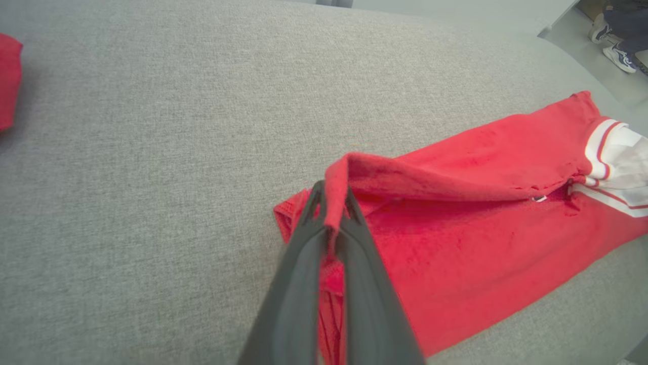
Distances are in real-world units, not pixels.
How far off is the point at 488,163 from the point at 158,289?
0.874 feet

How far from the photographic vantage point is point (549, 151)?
0.248 metres

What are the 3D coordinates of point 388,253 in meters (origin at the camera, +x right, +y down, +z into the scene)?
(0.044, 0.054, 0.167)

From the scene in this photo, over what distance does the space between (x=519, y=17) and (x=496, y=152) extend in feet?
3.352

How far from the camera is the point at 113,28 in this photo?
0.697 feet

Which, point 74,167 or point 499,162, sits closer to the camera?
point 74,167

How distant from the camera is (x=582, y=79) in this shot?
1.375 feet

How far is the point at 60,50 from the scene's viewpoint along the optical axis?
18.7cm

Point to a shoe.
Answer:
[619,53]

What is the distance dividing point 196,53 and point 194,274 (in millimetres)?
184

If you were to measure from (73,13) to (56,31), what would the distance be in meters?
0.033

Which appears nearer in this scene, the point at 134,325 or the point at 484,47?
the point at 134,325

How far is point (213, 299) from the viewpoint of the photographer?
13.2cm

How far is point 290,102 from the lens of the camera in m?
0.207

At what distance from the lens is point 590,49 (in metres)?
1.794

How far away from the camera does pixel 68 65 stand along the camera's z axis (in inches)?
7.13

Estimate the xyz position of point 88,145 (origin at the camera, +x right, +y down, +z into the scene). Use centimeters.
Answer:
(-15.2, -1.9, 15.3)

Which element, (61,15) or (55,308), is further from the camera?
(61,15)
